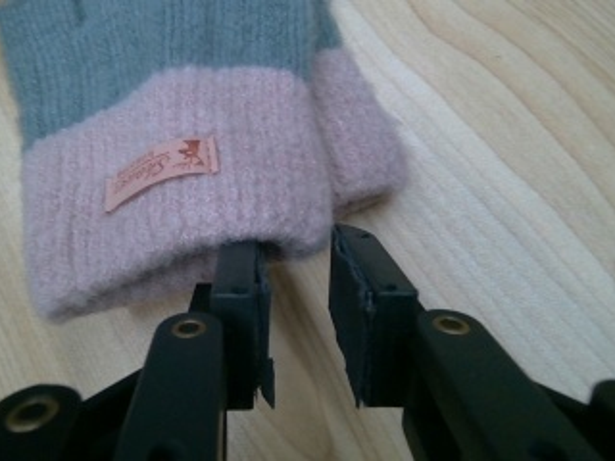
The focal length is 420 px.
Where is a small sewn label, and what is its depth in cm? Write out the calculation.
Location: (183, 158)
Edges: (106, 188), (214, 148)
Span in pixels = √((214 - 106)² + (188 - 148)²) = 115 px
Actual span ≈ 3.2 cm
Distance = focal length × actual span / span in pixels = 420 × 3.2 / 115 = 11.7 cm
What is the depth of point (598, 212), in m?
0.127
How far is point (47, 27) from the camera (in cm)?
14.9
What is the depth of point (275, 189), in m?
0.109
